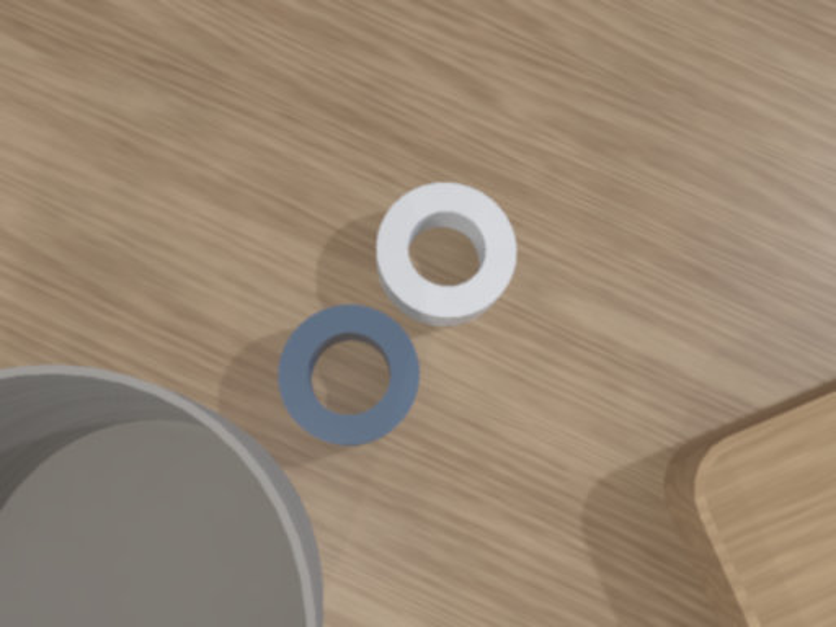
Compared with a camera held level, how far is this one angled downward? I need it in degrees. 77°
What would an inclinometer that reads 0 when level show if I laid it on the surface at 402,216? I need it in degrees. 0°
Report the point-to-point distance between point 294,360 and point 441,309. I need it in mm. 61 mm
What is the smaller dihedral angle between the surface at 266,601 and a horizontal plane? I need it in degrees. 0°
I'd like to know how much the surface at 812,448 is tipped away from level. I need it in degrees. 0°
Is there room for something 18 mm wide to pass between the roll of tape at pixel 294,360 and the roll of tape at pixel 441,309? No
